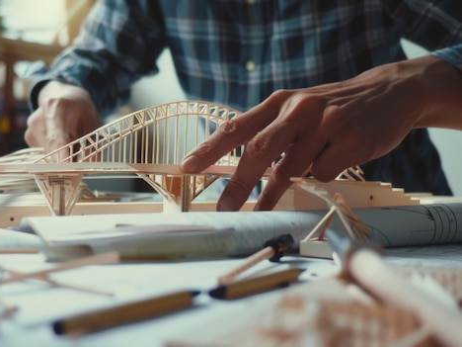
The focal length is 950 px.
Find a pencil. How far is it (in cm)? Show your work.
Position in the image: (124, 313)
Edge pixels: (53, 329), (198, 292)
Size in pixels = sqrt((198 - 53)**2 + (329 - 292)**2) = 150 px
Actual size ~ 10.7 cm
Depth = focal length * actual size / size in pixels = 950 * 10.7 / 150 = 67.8 cm
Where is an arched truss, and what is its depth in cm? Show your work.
Position in the image: (141, 154)
Edge pixels: (37, 178), (238, 113)
Size in pixels = sqrt((238 - 37)**2 + (178 - 113)**2) = 211 px
Actual size ~ 24.7 cm
Depth = focal length * actual size / size in pixels = 950 * 24.7 / 211 = 111.2 cm
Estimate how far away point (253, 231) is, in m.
0.904
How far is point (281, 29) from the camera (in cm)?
156.9
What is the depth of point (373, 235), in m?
0.949
